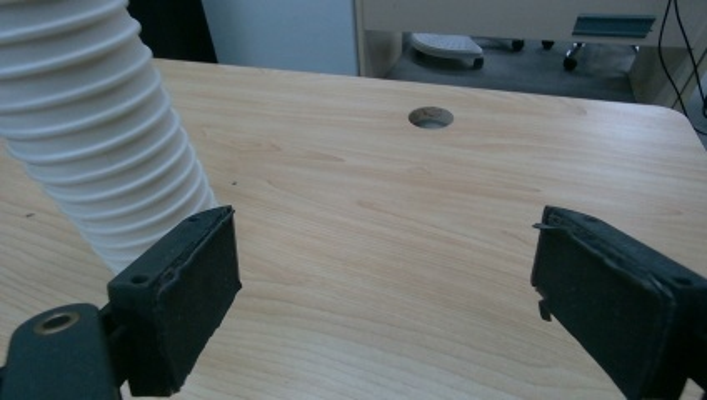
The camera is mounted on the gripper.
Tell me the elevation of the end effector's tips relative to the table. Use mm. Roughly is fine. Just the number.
125
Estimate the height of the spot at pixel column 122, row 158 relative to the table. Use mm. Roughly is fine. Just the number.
102
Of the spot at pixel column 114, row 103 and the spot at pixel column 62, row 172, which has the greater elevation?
spot at pixel column 114, row 103
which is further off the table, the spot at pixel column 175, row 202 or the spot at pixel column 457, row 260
spot at pixel column 175, row 202
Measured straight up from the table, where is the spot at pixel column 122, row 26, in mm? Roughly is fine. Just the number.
159
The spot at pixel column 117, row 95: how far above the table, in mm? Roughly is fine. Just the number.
132
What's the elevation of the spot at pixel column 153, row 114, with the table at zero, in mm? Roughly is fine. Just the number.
115
